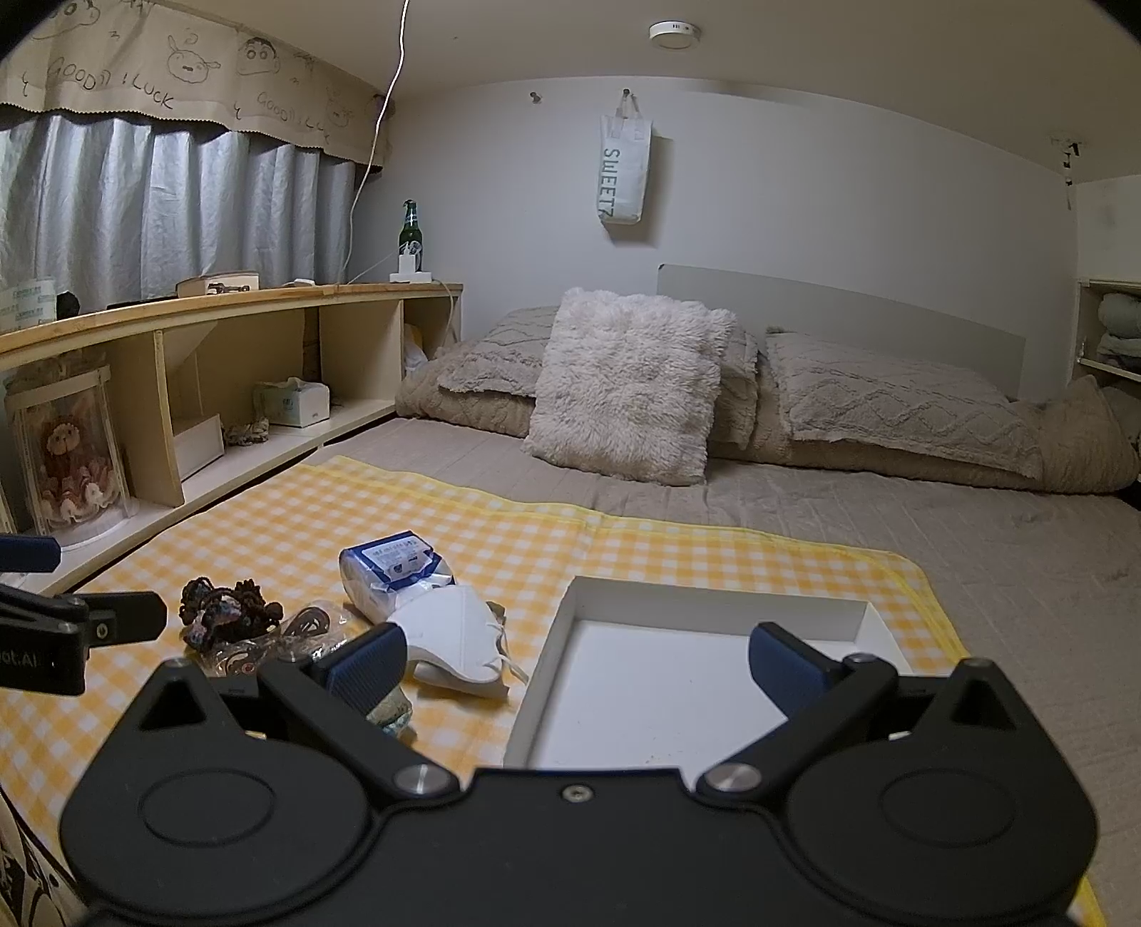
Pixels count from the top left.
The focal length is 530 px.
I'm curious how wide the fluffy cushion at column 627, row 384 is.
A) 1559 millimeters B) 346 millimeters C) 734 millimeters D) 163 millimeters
B
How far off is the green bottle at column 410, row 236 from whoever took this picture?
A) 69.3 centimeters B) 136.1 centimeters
B
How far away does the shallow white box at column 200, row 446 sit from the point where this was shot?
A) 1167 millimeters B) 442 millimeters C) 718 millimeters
C
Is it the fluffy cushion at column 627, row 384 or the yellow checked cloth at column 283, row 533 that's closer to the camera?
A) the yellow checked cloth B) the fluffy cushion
A
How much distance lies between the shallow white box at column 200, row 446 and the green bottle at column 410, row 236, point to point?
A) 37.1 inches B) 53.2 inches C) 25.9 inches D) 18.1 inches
A
